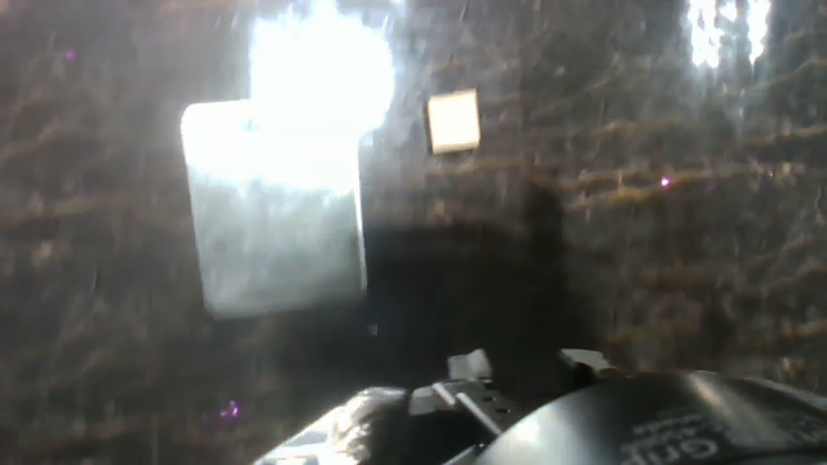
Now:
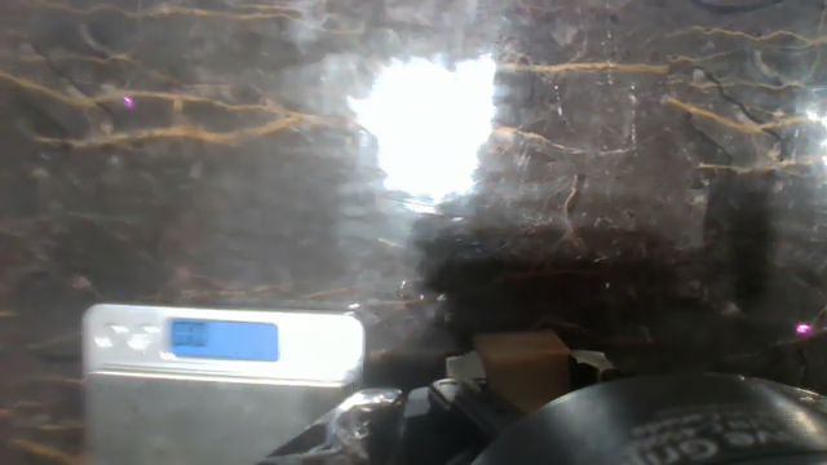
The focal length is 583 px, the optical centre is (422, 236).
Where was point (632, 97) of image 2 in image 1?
out of view
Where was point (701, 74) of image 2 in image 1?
out of view
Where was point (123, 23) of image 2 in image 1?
out of view
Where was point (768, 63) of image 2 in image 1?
out of view
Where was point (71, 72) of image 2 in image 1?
out of view
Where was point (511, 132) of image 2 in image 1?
out of view
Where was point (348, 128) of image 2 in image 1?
out of view
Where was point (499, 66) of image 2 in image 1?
out of view
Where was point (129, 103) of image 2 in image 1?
out of view
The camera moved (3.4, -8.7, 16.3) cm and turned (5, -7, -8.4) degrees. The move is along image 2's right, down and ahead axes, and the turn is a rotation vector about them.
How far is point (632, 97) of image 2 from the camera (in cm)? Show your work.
In image 1: out of view, so can't triangulate
Depth ≈ 22.4 cm
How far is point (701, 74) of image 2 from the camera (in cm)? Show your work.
In image 1: out of view, so can't triangulate
Depth ≈ 22.3 cm
